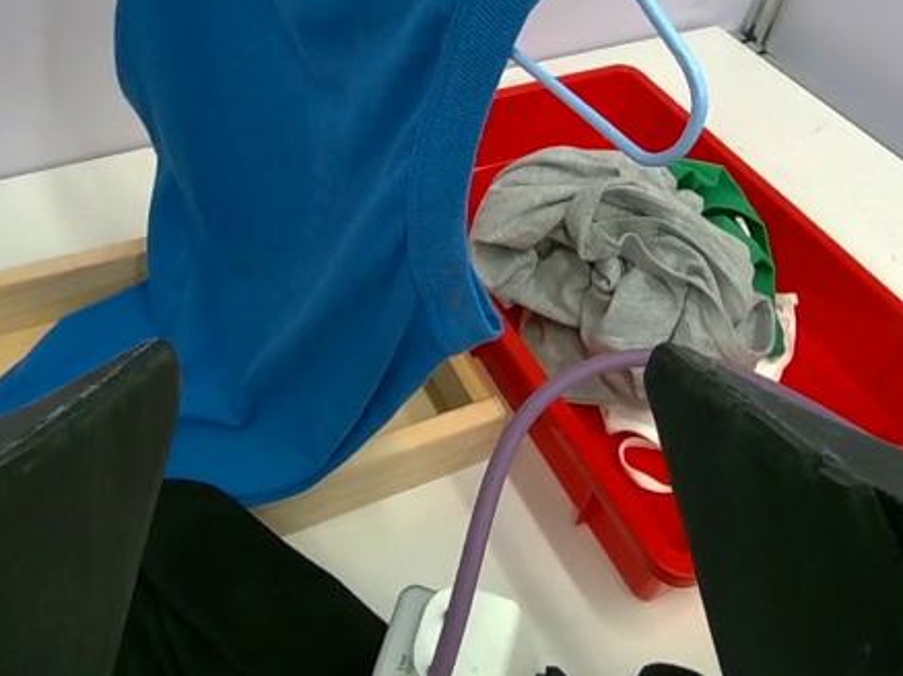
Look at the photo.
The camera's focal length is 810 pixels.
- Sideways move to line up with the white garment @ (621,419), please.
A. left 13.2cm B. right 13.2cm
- B. right 13.2cm
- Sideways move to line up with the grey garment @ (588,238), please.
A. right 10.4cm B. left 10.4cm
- A. right 10.4cm
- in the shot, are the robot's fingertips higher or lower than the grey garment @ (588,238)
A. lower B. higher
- A. lower
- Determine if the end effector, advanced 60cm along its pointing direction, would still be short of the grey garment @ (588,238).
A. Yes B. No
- B. No
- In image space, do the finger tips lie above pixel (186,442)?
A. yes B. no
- A. yes
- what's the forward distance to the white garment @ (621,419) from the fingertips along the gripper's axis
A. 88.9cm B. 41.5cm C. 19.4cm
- C. 19.4cm
